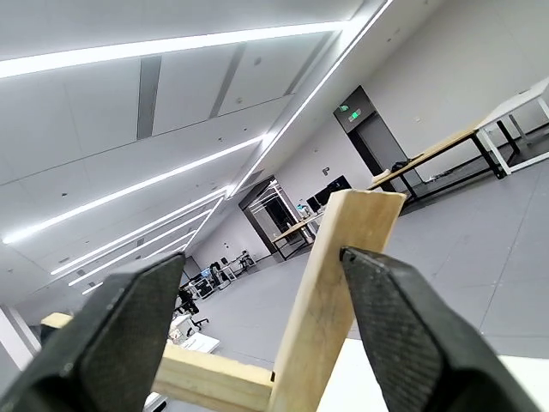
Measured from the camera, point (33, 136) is 191.3 cm away.
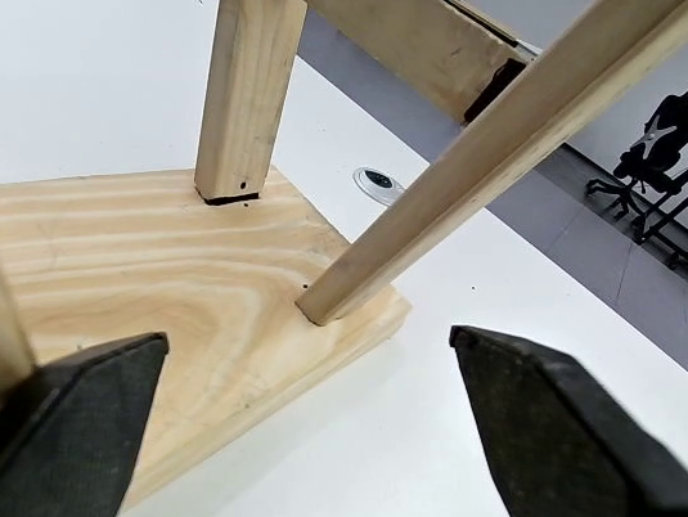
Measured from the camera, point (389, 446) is 17.0 cm away.
